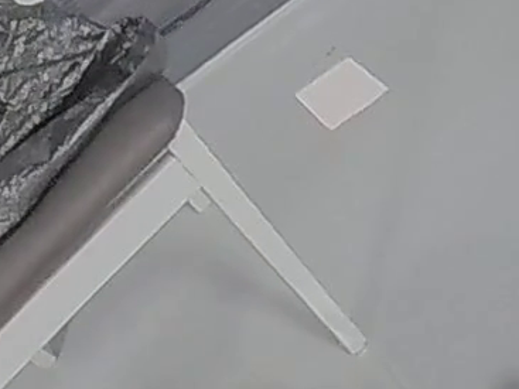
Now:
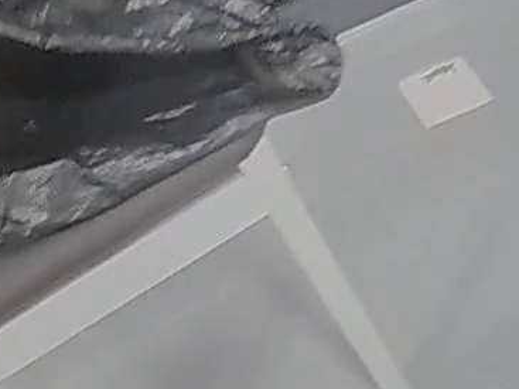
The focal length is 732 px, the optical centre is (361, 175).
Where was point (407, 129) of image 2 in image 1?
[310, 127]
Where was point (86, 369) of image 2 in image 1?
out of view
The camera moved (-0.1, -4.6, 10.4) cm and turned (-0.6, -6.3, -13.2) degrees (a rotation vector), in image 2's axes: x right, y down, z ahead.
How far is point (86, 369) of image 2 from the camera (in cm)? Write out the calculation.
Match in image 1: out of view, so can't triangulate
Depth ≈ 93.3 cm
